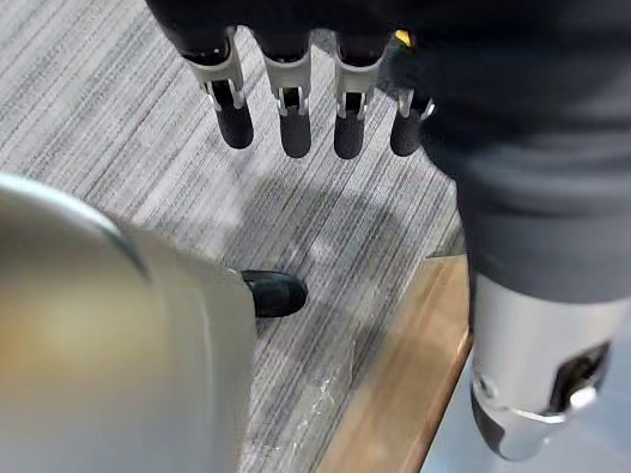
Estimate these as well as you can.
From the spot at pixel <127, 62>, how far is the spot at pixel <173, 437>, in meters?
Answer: 0.652 meters
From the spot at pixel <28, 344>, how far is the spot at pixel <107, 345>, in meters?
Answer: 0.018 meters
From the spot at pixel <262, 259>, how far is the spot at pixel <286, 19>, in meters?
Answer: 0.495 meters
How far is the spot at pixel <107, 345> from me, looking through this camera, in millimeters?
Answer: About 107 millimeters from the camera.
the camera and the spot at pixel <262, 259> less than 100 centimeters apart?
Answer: Yes.
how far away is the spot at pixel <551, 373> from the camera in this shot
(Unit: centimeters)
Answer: Somewhere near 6.3 centimeters.
